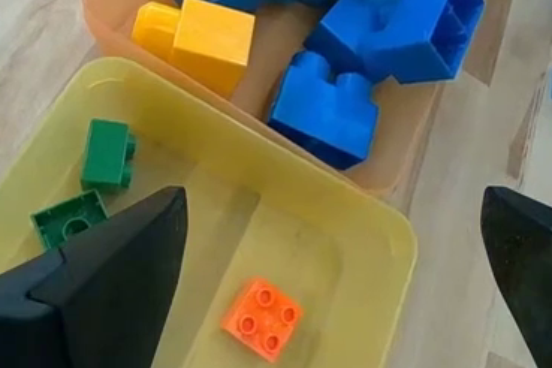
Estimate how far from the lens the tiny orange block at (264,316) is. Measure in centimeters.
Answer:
25.7 cm.
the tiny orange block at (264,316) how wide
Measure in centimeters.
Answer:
3.4 cm.
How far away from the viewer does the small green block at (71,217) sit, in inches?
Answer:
9.3 in.
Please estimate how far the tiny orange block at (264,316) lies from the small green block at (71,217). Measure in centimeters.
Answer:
11.1 cm.
